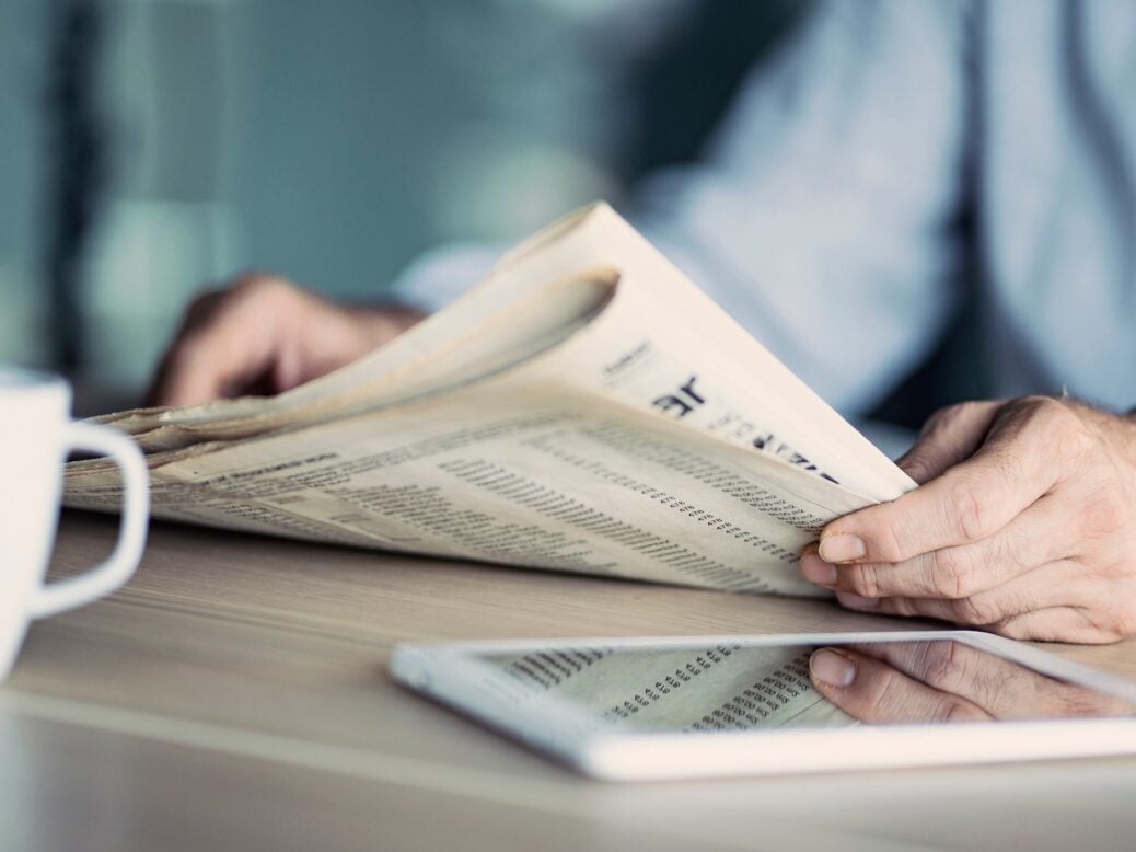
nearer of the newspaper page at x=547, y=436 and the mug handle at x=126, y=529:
the mug handle
